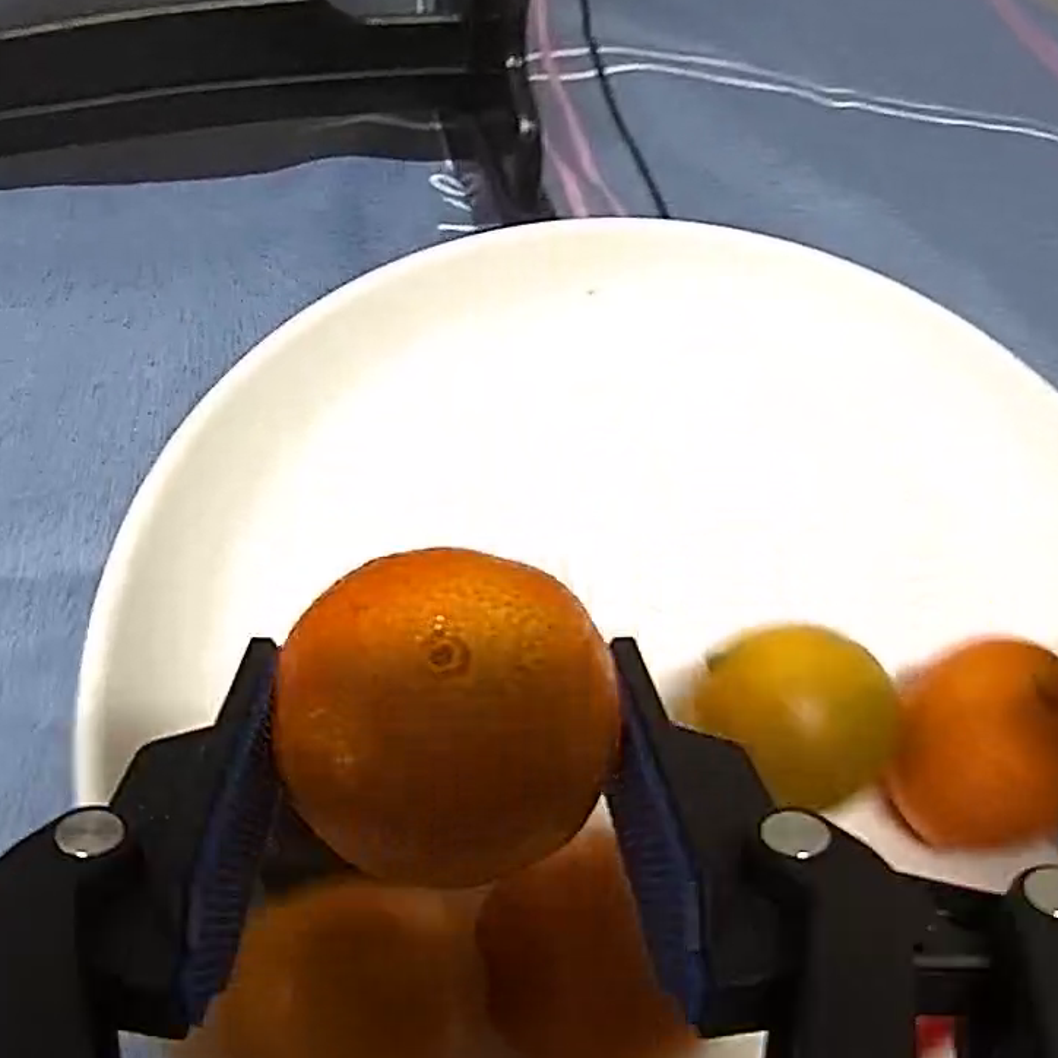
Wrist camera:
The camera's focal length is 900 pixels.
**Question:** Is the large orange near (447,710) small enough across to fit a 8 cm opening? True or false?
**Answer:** True

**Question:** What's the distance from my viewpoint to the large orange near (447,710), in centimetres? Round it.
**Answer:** About 9 cm

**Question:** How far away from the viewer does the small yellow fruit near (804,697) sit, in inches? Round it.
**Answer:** About 6 in

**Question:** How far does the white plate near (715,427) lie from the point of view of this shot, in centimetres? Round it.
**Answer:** About 22 cm

